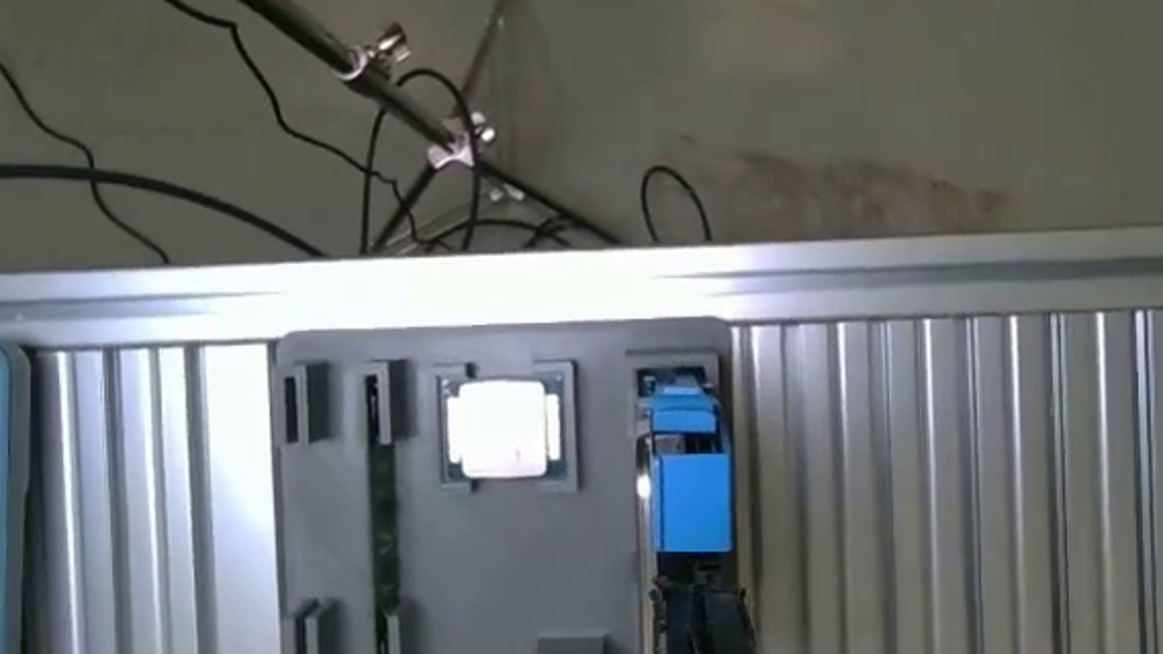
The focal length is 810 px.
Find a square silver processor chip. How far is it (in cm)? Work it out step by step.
Position in the image: (501, 424)
Edge pixels: (446, 430), (561, 430)
Size in the image = 561 − 446 = 115 px
Real size ≈ 5.0 cm
Depth = focal length × real size / size in the image = 810 × 5.0 / 115 = 35.2 cm
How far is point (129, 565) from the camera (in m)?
0.375
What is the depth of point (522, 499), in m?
0.368
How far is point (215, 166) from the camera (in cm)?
122.4
